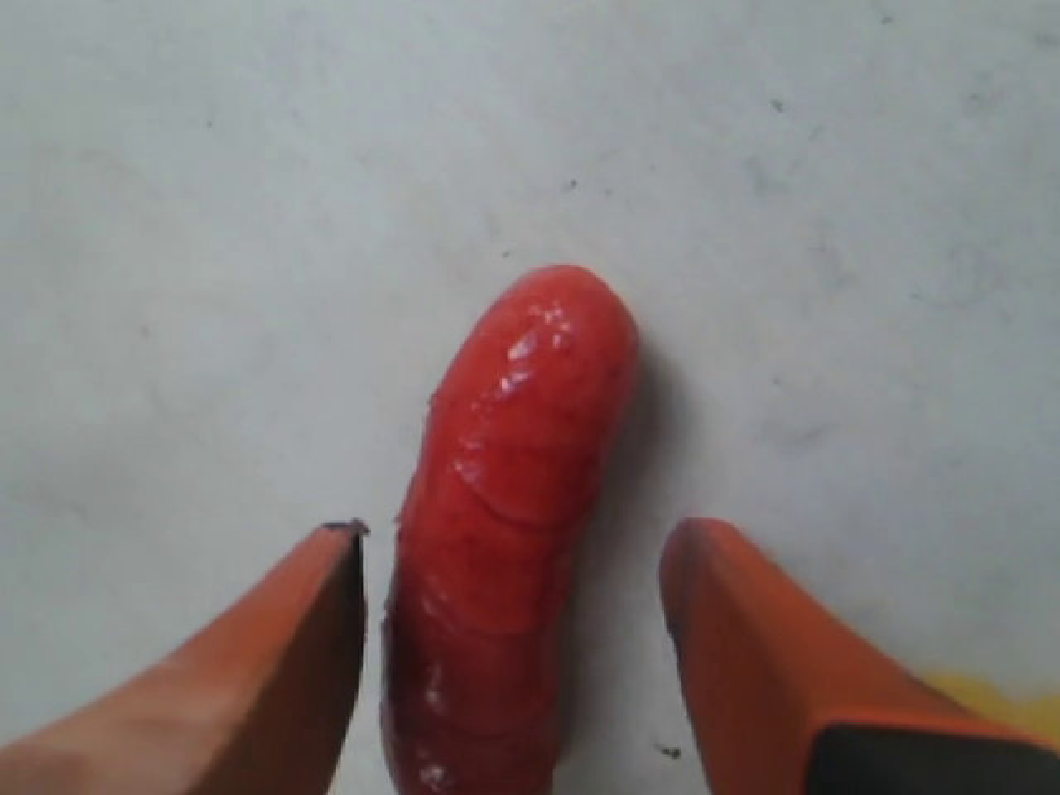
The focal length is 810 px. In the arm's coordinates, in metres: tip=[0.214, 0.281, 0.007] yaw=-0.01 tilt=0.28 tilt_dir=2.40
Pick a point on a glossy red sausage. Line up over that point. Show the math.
Glossy red sausage: at (527, 404)
Spot straight below the gripper: (523, 581)
Gap right in the picture ≈ 0.002 m
Gap up in the picture ≈ 0.029 m
Picture right, in the arm's axes = (cos(yaw), sin(yaw)) = (cos(-0.01), sin(-0.01)) = (1.000, -0.010)
Picture up, in the arm's axes = (-sin(yaw), cos(yaw)) = (0.010, 1.000)
Move = gap right · picture right + gap up · picture up = 0.002 · (1.000, -0.010) + 0.029 · (0.010, 1.000) = (0.002, 0.029) m
New position = tip + move = (0.214, 0.281) + (0.002, 0.029) = (0.216, 0.310) m
Length of the move = √(0.002² + 0.029²) = 0.029 m
Lined up already (within 0.02 m)? 0.029 ≥ 0.02, so no
